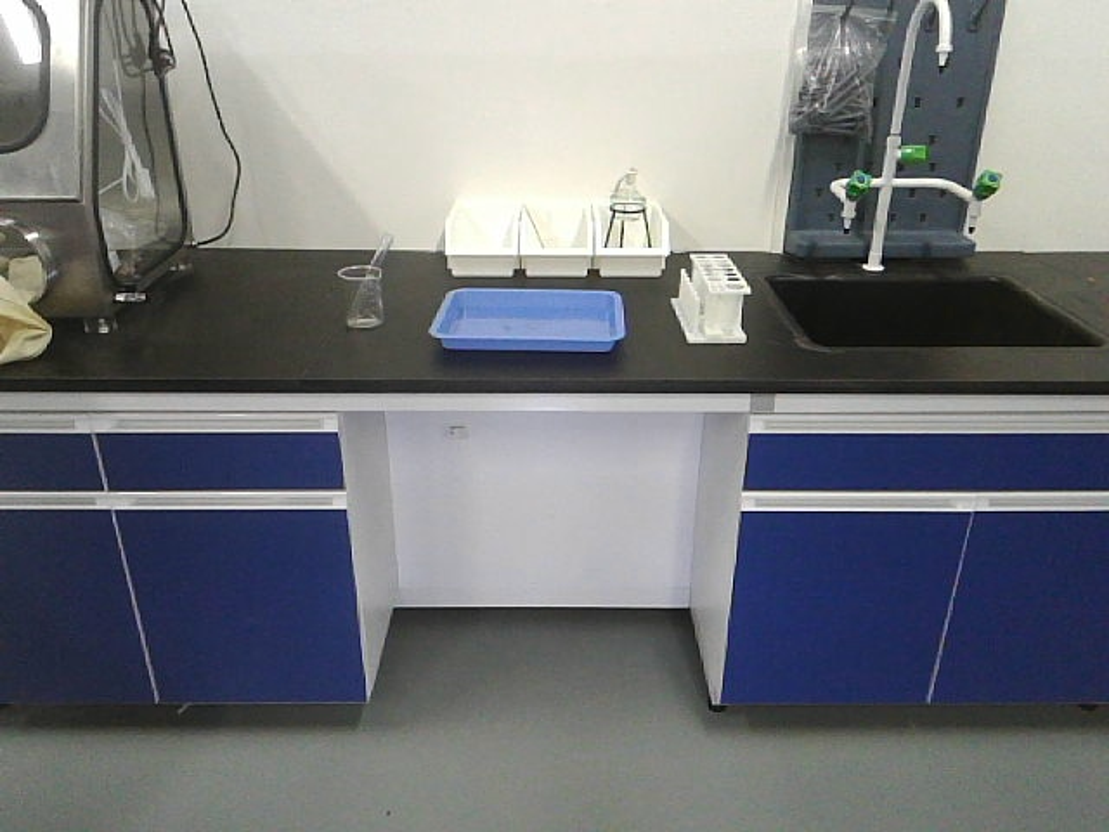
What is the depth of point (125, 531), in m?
1.487
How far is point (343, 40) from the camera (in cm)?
183.4
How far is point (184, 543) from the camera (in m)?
1.504
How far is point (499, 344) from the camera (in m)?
1.431
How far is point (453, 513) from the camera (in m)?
1.859
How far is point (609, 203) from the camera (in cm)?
193.2
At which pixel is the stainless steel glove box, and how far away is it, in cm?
(94, 205), 138.9 cm
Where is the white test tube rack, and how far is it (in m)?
(709, 305), 1.461 m
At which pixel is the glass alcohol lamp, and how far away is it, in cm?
(628, 203), 188.8 cm
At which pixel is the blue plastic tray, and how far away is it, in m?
(541, 314), 1.600 m
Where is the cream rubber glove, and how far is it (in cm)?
(25, 333), 137.8 cm
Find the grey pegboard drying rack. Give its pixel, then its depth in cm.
(832, 210), 188.8 cm
